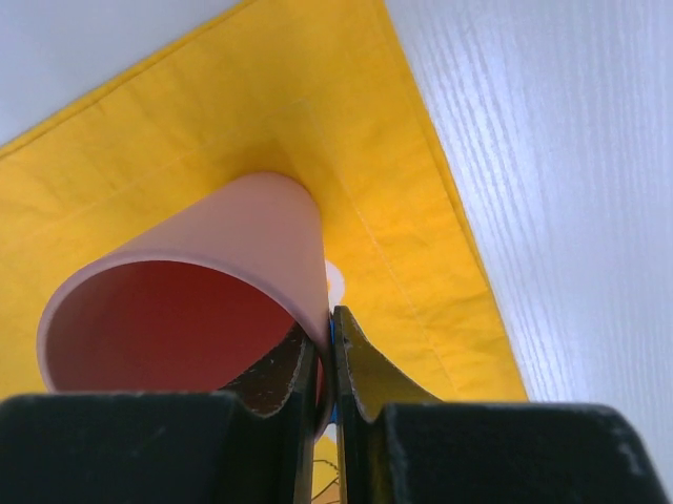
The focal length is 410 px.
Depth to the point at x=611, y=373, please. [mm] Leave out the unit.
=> 273
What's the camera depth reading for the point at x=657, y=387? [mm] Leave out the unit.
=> 277
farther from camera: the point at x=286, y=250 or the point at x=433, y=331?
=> point at x=433, y=331
